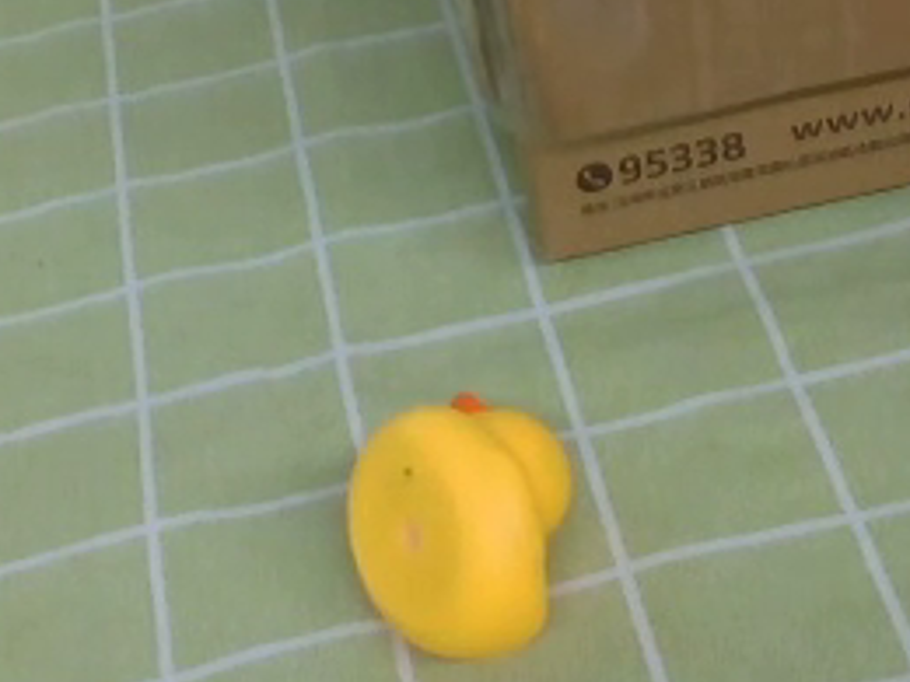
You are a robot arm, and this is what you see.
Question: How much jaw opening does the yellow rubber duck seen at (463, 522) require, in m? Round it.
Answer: 0.04 m

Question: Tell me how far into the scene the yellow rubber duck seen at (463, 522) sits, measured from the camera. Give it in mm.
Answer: 411 mm

